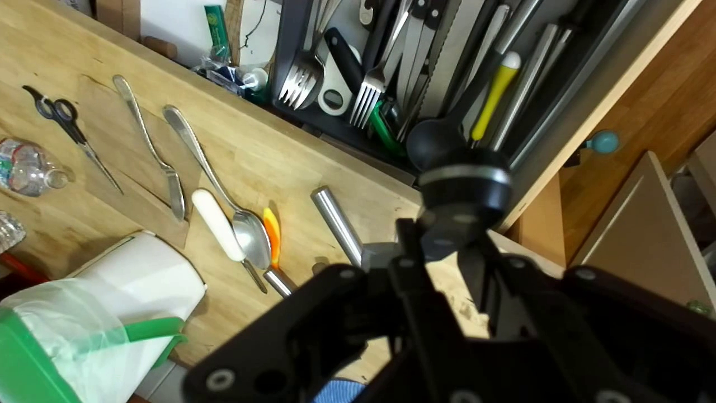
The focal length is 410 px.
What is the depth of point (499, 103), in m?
0.50
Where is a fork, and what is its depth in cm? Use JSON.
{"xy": [373, 84], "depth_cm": 52.4}
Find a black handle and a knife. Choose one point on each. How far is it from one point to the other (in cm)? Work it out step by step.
Black handle: pixel (347, 62), depth ~ 52.8 cm
Knife: pixel (123, 87), depth ~ 46.3 cm
Offset across the image ~ 25.5 cm
Depth offset = 52.8 - 46.3 = 6.5 cm
Total distance = sqrt(offset across the image**2 + depth offset**2) = sqrt(25.5**2 + 6.5**2) = 26.3 cm
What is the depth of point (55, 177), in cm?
56.9
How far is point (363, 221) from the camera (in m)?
0.46
